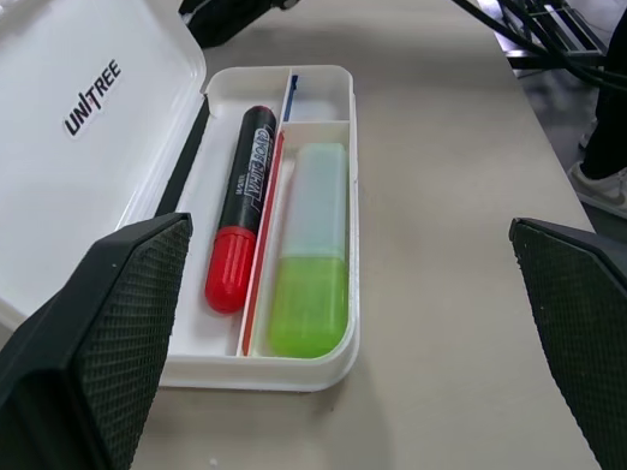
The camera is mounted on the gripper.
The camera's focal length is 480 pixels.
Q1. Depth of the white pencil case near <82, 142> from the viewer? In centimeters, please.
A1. 16.7

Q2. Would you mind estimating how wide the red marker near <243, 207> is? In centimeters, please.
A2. 1.6

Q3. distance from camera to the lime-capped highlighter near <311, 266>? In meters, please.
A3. 0.164

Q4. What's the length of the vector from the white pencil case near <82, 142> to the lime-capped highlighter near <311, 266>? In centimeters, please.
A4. 9.2

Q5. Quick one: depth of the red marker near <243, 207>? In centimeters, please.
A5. 18.8

